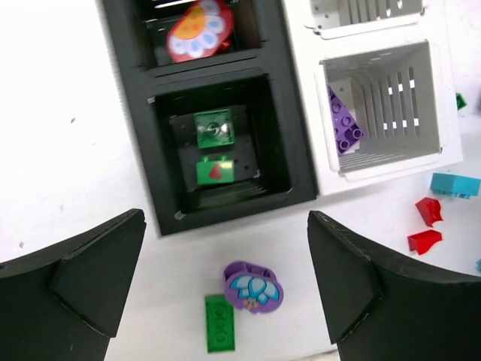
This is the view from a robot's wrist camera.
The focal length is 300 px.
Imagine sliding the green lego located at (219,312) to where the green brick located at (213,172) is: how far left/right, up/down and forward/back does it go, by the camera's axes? Left 0.1 inches, up 6.0 inches and back 2.7 inches.
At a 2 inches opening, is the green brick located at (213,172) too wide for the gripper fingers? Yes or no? No.
